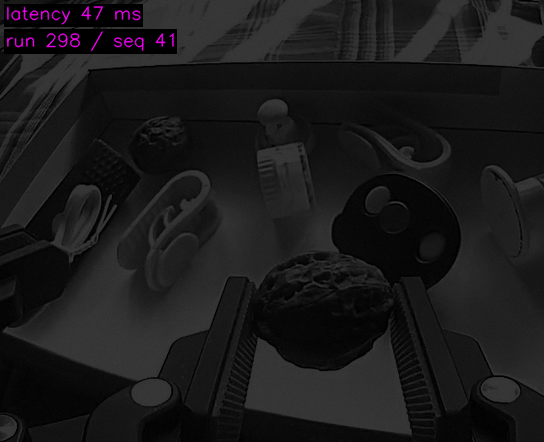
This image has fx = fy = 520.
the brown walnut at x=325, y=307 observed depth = 4.2 inches.
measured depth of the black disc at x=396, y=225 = 6.5 inches.
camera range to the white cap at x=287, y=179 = 7.5 inches.
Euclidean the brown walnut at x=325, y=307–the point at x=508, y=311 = 3.5 inches.
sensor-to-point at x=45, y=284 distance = 5.8 inches.
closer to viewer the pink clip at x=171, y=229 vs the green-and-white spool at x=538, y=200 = The green-and-white spool.
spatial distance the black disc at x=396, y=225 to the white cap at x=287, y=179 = 1.8 inches.
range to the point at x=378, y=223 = 6.9 inches.
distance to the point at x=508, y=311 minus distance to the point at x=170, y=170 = -3.2 inches.
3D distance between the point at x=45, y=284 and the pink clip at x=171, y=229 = 2.3 inches.
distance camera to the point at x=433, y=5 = 11.4 inches.
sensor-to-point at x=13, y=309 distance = 5.1 inches.
